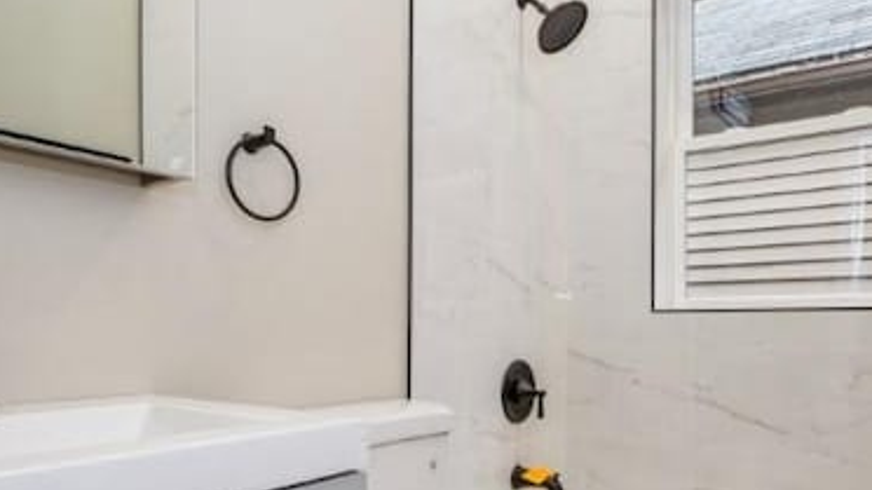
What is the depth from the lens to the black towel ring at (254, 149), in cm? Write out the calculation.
Edges: (264, 124), (263, 223)
True span parallel to the image plane: about 18.5 cm
Span in the image = sqrt((264 - 263)^2 + (223 - 124)^2) = 99 px
Focal length: about 680 px
Distance = focal length * true span / span in the image = 680 * 18.5 / 99 = 127.1 cm
